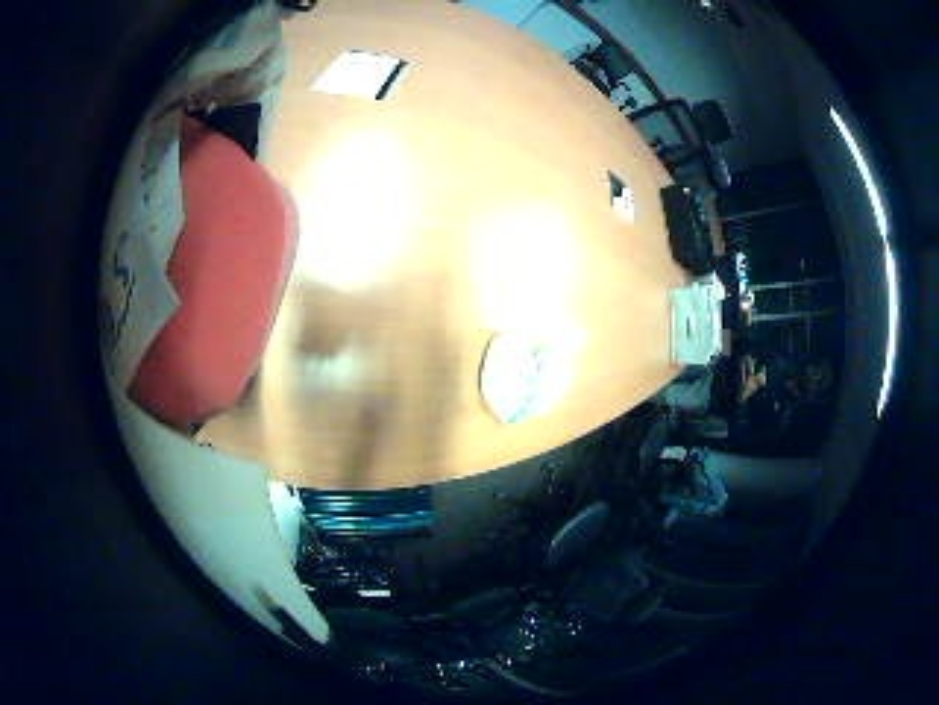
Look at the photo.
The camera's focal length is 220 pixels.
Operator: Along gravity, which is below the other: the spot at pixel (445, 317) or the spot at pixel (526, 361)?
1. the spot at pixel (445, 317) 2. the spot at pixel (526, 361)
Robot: 1
